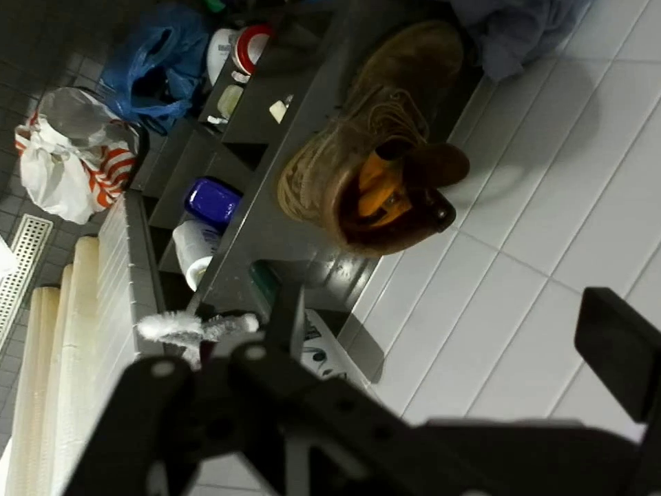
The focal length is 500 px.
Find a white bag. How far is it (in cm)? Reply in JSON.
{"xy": [75, 140], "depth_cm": 105.4}
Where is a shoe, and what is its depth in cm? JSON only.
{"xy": [381, 211], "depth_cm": 52.7}
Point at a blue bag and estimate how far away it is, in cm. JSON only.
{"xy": [158, 59], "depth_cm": 111.7}
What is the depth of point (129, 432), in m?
0.09
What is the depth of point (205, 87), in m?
1.20
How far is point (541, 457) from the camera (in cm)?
8.7
